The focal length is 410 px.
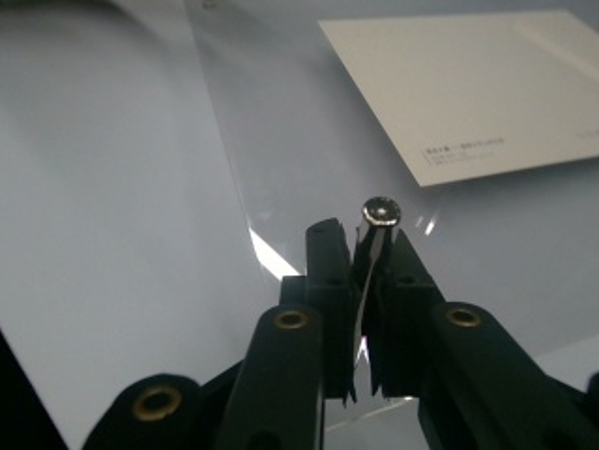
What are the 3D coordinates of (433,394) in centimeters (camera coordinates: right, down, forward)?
(2.2, 2.7, 6.4)

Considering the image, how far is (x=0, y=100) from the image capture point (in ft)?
0.668

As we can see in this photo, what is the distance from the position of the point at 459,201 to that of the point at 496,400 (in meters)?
0.135

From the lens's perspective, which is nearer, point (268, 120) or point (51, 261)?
point (51, 261)

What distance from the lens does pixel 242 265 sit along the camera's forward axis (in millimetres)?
154

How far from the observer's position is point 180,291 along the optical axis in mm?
147

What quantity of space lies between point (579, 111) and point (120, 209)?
0.229 m

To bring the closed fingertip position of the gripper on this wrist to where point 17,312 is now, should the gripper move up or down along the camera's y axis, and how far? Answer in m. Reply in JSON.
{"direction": "down", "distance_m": 0.023}

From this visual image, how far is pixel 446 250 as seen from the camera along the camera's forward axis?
159mm

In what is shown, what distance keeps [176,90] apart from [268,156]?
6.7 centimetres

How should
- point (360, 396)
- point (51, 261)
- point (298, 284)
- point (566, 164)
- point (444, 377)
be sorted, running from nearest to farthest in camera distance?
point (444, 377) → point (298, 284) → point (360, 396) → point (51, 261) → point (566, 164)

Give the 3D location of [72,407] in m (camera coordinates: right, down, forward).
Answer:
(-0.069, 0.055, 0.125)

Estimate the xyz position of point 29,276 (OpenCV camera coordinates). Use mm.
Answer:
(-98, 19, 150)

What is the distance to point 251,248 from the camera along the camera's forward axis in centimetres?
15.9

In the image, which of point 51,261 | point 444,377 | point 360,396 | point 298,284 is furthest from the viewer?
point 51,261

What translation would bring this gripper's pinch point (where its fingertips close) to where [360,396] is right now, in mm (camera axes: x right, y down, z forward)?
(5, 46, 11)

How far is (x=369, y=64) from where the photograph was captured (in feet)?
0.729

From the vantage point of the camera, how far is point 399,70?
0.723 feet

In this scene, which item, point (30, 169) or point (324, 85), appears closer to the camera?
point (30, 169)

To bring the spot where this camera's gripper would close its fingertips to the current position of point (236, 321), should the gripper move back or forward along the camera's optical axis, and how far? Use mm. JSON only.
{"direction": "forward", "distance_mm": 29}

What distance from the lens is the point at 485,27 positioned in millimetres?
252

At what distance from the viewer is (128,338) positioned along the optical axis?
13.7 centimetres

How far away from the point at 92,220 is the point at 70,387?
0.212 ft

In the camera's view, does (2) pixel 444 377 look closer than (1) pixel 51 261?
Yes

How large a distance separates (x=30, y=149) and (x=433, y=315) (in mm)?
191

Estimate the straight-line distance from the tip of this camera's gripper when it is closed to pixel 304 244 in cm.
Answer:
4.9

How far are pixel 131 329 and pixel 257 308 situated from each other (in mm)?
42
